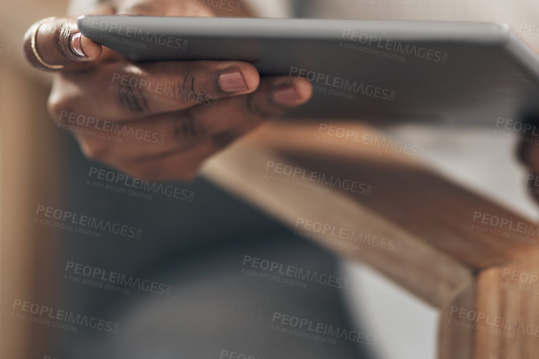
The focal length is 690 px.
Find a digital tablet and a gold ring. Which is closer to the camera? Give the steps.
Digital tablet: pixel (363, 63), depth ≈ 27.3 cm
Gold ring: pixel (35, 46), depth ≈ 33.1 cm
Compare the depths: 27.3 < 33.1
Closer: digital tablet
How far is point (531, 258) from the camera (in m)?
0.308
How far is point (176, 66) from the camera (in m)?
0.307
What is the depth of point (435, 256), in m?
0.315
